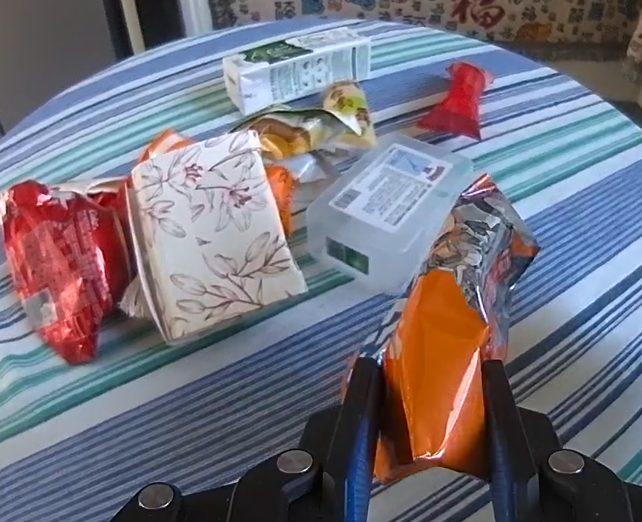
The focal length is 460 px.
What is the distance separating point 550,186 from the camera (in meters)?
0.26

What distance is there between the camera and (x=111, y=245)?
19.9 cm

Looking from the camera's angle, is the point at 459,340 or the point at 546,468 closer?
the point at 546,468

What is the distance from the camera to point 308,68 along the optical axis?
1.090 feet

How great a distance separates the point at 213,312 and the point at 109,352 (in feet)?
0.24

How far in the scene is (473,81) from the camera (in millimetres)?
301

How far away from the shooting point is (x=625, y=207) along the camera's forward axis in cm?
24.2

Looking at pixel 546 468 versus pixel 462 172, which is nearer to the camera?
pixel 546 468

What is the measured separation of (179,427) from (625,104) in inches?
45.24

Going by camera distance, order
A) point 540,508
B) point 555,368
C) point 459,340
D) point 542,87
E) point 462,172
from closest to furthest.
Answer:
point 540,508
point 459,340
point 555,368
point 462,172
point 542,87

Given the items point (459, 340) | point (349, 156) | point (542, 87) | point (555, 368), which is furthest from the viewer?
point (542, 87)

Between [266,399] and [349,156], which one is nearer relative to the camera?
[266,399]

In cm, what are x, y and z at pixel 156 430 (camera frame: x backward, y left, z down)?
(-18.2, 7.4, 7.2)

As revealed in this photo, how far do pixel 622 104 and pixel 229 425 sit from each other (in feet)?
3.69

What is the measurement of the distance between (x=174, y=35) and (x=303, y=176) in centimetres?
69.0

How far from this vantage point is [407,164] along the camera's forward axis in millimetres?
235

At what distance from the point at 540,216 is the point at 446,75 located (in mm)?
179

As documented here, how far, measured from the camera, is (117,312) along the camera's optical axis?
0.23 m

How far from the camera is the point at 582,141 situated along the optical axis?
0.943 feet

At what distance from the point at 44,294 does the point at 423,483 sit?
0.20 metres

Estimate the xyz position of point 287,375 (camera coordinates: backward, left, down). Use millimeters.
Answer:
(-195, 16, 49)

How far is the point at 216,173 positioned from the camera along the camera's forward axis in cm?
19.0

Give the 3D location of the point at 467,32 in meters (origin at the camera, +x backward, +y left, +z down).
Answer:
(-0.813, -0.276, -0.464)
